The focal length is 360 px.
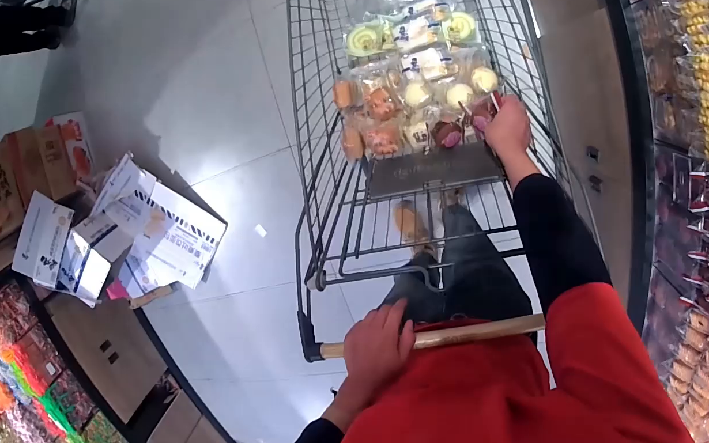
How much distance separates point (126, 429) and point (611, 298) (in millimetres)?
2573

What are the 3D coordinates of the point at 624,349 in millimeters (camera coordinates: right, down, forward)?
(225, 103, 221)

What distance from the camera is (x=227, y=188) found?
1628 millimetres

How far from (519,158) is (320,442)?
0.52 m

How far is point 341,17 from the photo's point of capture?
0.83 metres

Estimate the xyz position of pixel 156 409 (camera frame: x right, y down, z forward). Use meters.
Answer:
(-1.407, 1.218, 1.907)

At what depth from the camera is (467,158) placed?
0.74 metres

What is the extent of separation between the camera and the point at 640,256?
62.9cm

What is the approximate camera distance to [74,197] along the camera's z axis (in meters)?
1.41

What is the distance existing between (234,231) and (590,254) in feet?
5.24

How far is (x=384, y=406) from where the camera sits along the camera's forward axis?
0.41 m

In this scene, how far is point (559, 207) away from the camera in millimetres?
381

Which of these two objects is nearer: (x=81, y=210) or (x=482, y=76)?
(x=482, y=76)

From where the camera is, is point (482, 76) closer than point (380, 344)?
No

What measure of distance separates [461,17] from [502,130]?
0.42 meters

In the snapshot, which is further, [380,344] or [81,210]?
[81,210]

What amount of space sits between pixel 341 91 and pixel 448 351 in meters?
0.60

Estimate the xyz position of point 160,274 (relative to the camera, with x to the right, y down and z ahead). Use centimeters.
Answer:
(-110.1, 26.8, 177.3)

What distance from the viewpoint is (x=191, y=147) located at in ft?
5.26

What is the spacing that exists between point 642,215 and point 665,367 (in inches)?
13.76

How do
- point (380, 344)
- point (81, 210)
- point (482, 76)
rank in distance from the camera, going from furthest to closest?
point (81, 210) > point (482, 76) > point (380, 344)

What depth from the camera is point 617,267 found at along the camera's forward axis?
2.580ft

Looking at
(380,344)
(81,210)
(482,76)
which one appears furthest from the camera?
(81,210)
